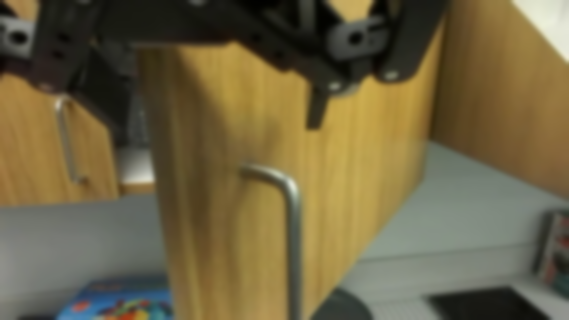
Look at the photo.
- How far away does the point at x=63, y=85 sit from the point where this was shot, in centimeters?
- 11.4 cm
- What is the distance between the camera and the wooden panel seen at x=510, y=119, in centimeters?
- 35.6 cm
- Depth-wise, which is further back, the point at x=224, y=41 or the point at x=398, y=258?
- The point at x=398, y=258
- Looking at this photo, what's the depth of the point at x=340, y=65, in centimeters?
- 11.0 cm
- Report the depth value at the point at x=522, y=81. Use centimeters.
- 33.6 cm
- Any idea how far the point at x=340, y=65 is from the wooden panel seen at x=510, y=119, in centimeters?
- 33.6 cm
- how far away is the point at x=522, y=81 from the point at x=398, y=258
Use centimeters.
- 78.1 cm
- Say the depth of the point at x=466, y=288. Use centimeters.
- 101.5 cm
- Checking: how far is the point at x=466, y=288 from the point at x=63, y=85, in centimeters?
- 118.9 cm
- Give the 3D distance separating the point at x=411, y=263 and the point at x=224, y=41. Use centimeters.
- 107.0 cm
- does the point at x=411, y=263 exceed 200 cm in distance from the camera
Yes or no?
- No
